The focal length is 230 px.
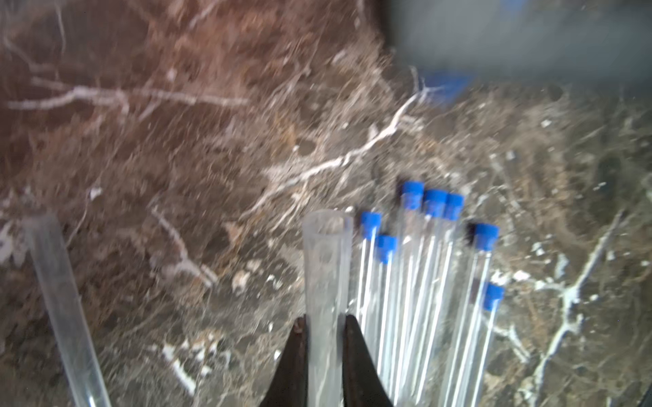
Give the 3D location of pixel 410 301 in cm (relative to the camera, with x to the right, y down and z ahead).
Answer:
(7.5, 8.1, 19.0)

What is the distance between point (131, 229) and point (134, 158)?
5.0cm

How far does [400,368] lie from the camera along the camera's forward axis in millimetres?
185

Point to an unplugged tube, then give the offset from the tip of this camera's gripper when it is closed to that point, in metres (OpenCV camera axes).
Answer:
(60, 299), offset (-0.181, 0.016, 0.063)

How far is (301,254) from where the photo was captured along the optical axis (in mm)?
183

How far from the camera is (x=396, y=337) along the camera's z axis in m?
0.19

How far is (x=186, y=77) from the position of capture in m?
0.18

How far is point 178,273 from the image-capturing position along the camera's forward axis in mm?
171

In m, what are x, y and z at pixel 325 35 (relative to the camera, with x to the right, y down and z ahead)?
(0.004, -0.134, 0.202)

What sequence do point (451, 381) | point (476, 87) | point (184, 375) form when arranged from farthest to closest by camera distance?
1. point (476, 87)
2. point (451, 381)
3. point (184, 375)

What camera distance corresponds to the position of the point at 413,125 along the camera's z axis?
0.20 m

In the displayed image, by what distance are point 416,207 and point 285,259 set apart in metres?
0.11

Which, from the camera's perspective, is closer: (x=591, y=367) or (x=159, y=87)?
(x=159, y=87)

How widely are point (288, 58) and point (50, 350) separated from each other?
265 mm

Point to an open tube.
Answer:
(326, 267)

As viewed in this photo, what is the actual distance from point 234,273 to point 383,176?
0.467 feet

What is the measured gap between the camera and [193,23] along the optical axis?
0.19 meters

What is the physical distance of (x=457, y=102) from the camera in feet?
0.70
